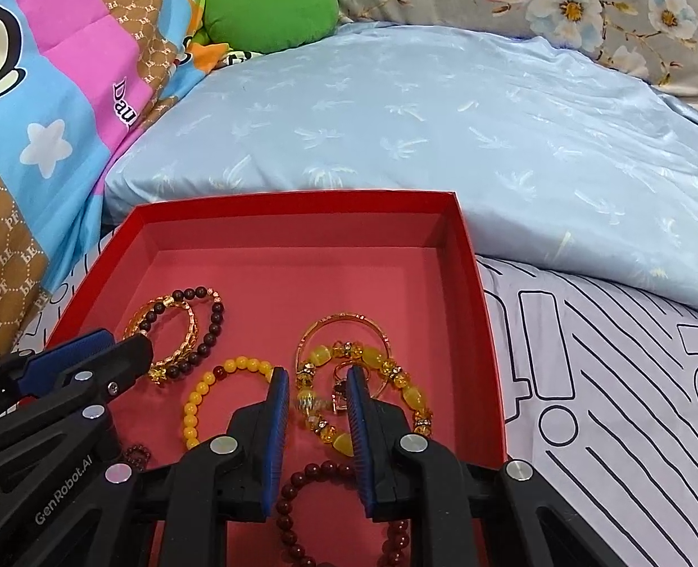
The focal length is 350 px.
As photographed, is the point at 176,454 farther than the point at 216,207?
No

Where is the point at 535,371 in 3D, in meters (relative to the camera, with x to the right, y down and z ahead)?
(0.109, 0.050, 0.177)

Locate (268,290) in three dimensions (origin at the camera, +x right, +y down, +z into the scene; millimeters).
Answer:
(-54, 4, 230)

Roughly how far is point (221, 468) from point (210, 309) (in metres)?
0.169

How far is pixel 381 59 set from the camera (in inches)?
20.57

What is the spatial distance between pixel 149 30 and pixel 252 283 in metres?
0.441

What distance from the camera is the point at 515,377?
17.6 centimetres

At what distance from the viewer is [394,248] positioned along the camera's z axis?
24.9 centimetres

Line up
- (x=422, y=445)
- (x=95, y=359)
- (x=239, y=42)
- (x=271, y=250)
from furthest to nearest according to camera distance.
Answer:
(x=239, y=42), (x=271, y=250), (x=95, y=359), (x=422, y=445)

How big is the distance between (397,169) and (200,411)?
8.69 inches

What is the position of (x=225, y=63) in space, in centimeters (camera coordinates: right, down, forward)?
(-24.9, -46.9, 59.6)

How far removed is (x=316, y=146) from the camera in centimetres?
29.1

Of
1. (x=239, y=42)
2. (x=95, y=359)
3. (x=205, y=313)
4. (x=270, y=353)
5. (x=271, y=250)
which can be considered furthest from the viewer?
(x=239, y=42)

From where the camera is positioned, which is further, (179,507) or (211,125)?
(211,125)

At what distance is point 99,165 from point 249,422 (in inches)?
14.82

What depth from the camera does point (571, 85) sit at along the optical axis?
487 millimetres

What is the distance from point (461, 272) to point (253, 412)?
142 millimetres

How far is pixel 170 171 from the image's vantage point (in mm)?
293

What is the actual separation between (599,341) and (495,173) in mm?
152

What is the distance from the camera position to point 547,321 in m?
0.199

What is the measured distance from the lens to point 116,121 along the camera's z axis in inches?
12.74

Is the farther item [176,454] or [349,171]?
[349,171]

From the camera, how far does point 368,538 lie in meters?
0.126
